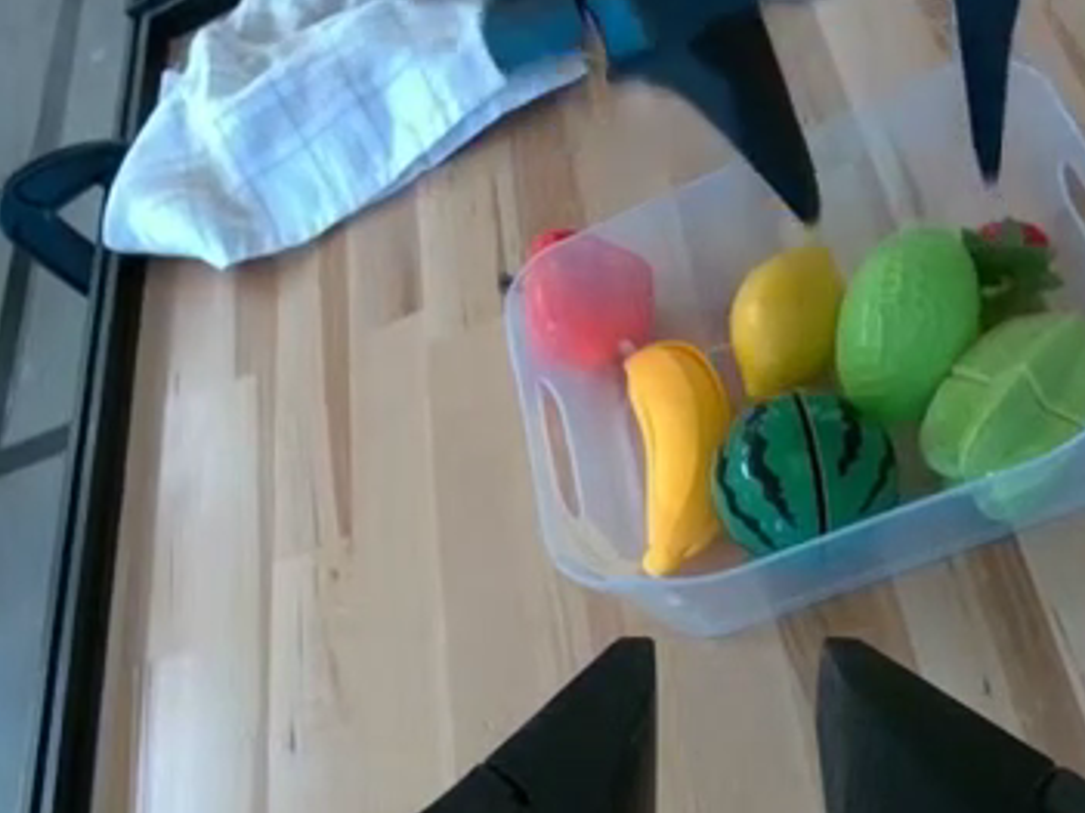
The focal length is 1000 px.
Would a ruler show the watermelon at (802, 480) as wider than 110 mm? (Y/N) N
